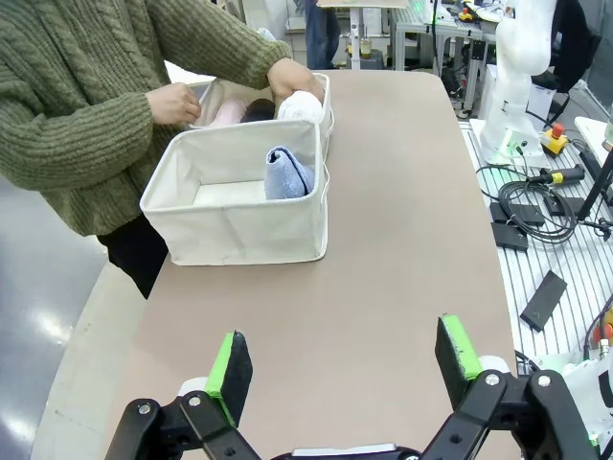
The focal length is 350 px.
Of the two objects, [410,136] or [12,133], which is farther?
[410,136]

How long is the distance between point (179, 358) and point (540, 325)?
2.216 ft

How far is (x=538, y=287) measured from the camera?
0.64 meters

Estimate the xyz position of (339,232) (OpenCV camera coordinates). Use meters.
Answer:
(0.062, -0.003, 0.615)

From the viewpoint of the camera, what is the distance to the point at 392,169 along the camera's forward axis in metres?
0.71

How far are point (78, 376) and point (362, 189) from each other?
1.61 m

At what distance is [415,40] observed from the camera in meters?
2.72

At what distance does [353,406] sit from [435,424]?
0.11 m

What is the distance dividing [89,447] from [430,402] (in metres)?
1.51

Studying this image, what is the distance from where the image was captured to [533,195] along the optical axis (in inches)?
31.93

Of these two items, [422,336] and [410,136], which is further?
[410,136]

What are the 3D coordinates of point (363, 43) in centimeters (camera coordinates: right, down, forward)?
(46.0, -148.7, 241.2)

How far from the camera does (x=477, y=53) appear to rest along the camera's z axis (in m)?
2.19

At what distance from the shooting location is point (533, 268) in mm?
677

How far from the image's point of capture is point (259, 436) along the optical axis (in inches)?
15.90

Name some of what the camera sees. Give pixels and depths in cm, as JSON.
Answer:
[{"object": "light blue towel", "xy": [287, 173], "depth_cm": 48.1}, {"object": "white towel", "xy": [304, 105], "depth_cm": 67.3}]

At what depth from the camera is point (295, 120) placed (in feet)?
2.01

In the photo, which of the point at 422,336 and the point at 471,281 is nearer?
the point at 422,336
